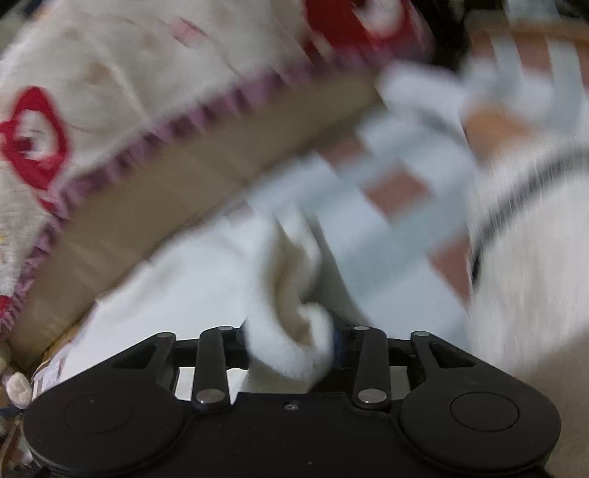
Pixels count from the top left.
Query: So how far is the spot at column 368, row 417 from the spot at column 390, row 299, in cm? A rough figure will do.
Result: 18cm.
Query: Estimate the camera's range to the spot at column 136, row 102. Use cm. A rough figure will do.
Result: 33cm.
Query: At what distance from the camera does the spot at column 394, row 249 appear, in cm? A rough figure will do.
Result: 24cm.
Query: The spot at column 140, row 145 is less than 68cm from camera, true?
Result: Yes.
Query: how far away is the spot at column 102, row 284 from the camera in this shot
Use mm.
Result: 514mm.
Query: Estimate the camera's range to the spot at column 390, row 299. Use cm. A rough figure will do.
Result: 21cm.
